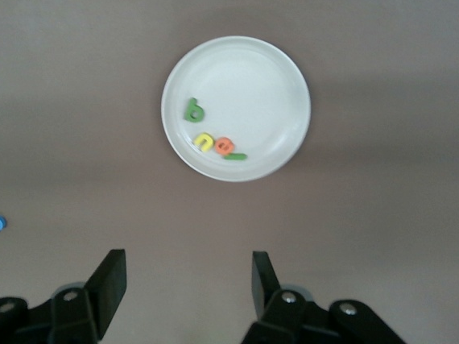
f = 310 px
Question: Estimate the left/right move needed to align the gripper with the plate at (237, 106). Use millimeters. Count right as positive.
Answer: 50

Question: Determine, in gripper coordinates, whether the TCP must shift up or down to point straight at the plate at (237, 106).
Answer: up

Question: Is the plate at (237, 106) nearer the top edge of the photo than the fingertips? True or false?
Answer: true

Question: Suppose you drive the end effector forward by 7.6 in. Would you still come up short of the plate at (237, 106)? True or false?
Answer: true

